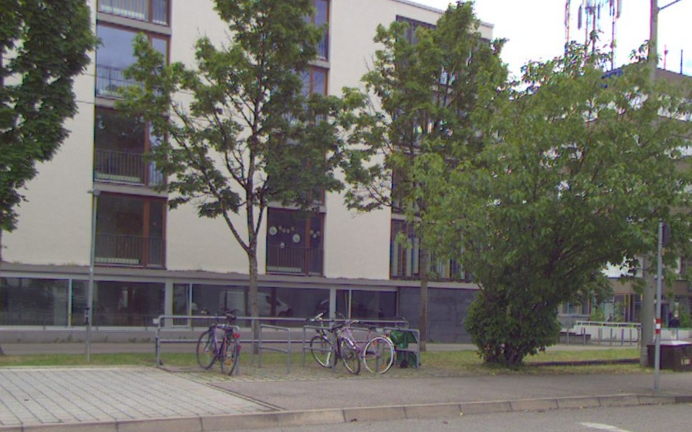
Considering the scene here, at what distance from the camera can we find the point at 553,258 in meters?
16.0

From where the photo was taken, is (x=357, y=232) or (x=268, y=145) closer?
(x=268, y=145)

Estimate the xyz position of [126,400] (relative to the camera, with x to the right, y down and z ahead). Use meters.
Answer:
(-2.67, 2.15, 8.93)

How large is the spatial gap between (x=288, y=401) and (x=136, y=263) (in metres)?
16.0

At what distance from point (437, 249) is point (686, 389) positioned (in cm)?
511

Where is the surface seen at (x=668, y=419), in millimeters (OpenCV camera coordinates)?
(4526, 2754, 10685)

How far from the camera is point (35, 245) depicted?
78.1 ft

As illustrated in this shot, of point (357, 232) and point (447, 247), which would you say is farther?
point (357, 232)

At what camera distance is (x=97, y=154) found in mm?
27772

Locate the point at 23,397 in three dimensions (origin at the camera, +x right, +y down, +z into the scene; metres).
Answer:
(-3.93, 2.11, 8.88)

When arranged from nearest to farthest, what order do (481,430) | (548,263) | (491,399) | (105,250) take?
(481,430)
(491,399)
(548,263)
(105,250)

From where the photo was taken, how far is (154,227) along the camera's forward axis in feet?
92.2

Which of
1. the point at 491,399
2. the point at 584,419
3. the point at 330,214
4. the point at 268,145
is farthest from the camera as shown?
the point at 330,214

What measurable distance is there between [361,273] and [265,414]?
2021 cm

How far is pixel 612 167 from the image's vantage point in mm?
13814

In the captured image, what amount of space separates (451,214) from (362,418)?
6979 mm

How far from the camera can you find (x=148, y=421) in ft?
27.1

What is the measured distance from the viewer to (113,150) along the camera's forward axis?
2817 centimetres

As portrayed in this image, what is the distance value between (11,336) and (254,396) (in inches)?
568

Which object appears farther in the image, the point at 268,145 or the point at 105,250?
the point at 105,250

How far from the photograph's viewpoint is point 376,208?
103 ft

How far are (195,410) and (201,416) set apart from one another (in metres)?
0.13

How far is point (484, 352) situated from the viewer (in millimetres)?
16793
